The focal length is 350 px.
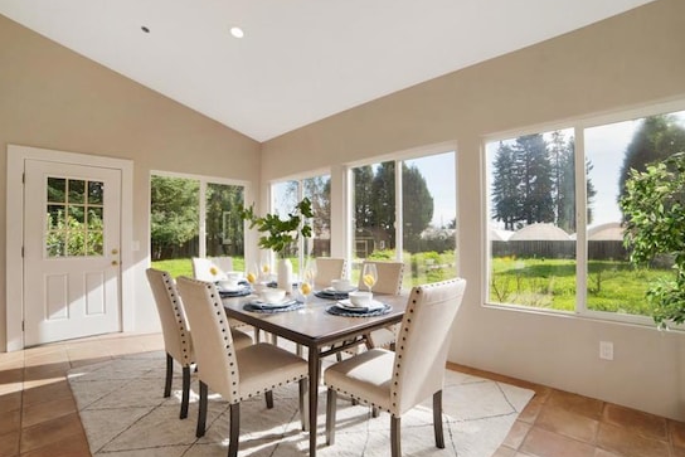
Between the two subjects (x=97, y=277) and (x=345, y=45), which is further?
(x=97, y=277)

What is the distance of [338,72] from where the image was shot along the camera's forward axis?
3.36 meters

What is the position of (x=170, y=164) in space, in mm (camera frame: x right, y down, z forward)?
(-2233, -838, 4469)

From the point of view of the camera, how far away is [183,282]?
1.85 meters

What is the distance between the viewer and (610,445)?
2000 mm

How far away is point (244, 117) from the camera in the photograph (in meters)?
4.62

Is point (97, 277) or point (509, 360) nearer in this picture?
point (509, 360)

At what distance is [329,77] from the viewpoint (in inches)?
136

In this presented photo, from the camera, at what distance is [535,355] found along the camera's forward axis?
108 inches

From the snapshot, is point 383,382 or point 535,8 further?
point 535,8

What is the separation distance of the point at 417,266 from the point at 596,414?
176cm

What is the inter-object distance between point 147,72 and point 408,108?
302 cm

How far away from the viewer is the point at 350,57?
312 cm

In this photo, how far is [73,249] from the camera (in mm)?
3874

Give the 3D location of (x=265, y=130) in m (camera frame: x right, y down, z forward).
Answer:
(-1.10, -1.40, 4.88)

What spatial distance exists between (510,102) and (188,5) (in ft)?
9.17

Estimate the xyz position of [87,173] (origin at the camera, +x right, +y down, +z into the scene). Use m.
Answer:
(-2.90, -0.63, 3.92)

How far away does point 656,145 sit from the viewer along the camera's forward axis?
2.31 meters

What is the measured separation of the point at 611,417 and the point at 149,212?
15.9ft

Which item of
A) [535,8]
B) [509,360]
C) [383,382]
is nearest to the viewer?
[383,382]

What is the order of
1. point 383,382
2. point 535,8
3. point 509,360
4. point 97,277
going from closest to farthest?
1. point 383,382
2. point 535,8
3. point 509,360
4. point 97,277

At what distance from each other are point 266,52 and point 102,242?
9.43ft

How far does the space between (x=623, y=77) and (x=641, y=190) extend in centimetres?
85
